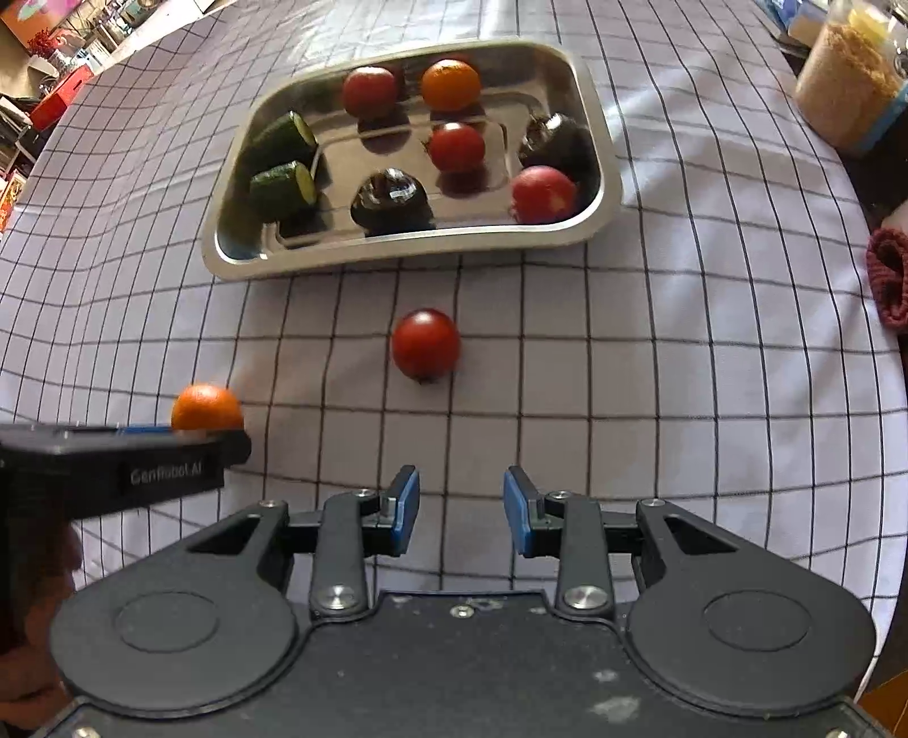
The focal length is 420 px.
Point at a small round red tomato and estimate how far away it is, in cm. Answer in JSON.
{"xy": [424, 339], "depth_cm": 19.7}
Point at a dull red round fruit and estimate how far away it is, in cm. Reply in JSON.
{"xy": [543, 196], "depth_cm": 20.4}
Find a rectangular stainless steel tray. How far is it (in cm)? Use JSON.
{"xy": [528, 78], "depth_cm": 25.1}
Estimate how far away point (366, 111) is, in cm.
25.4
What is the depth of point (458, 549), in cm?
19.9
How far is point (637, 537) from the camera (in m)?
0.09
